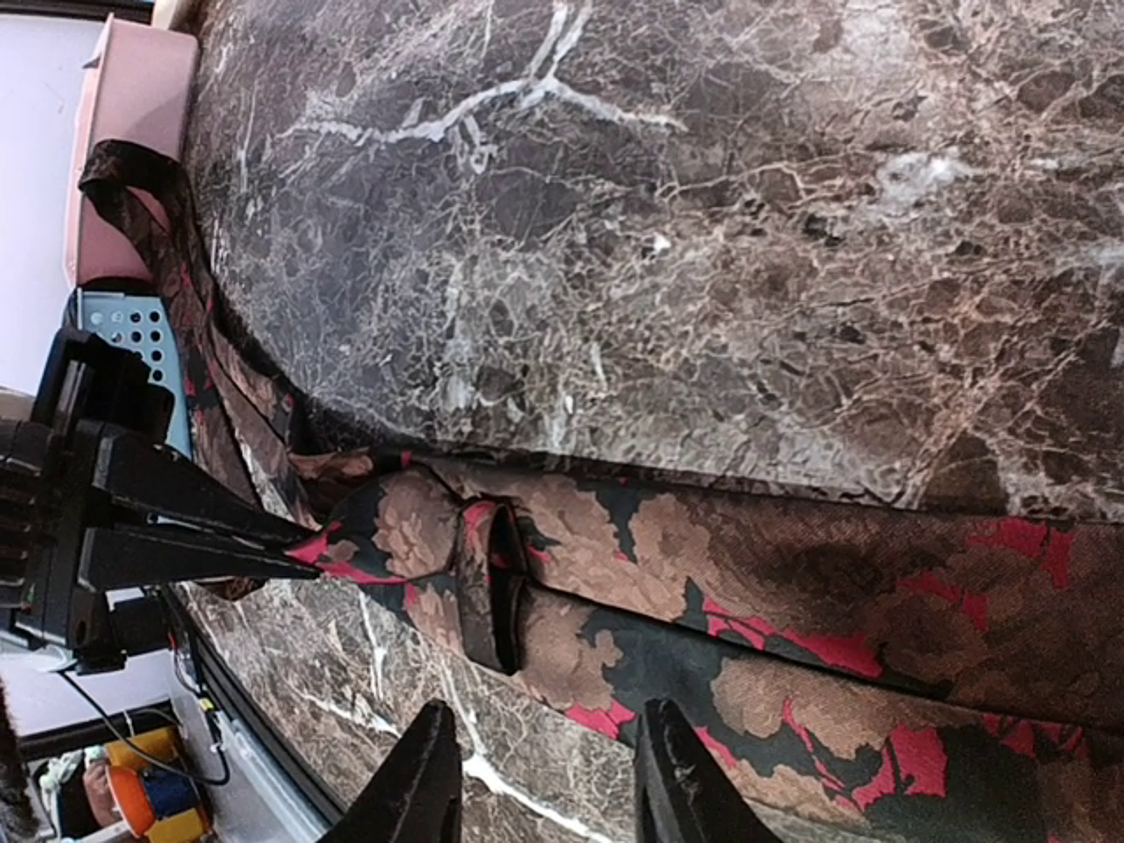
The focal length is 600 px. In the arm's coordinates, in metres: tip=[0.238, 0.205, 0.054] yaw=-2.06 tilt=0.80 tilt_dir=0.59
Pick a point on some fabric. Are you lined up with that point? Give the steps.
Fabric: pixel (903, 675)
Going straight down, the gripper lands at: (674, 643)
Offset right in the picture ≈ 0.051 m
Offset up in the picture ≈ 0.006 m, after correcting for the viewing angle (in raw pixels, the point is below the landing spot)
Picture right, in the arm's axes = (cos(yaw), sin(yaw)) = (cos(-2.06), sin(-2.06)) = (-0.470, -0.883)
Picture up, in the arm's axes = (-sin(yaw), cos(yaw)) = (0.883, -0.470)
Move = offset right · picture right + offset up · picture up = 0.051 · (-0.470, -0.883) + 0.006 · (0.883, -0.470) = (-0.019, -0.048) m
New position = tip + move = (0.238, 0.205) + (-0.019, -0.048) = (0.219, 0.157) m
Length of the move = √((-0.019)² + (-0.048)²) = 0.052 m
Lined up (within 0.02 m)? 0.052 ≥ 0.02, so no
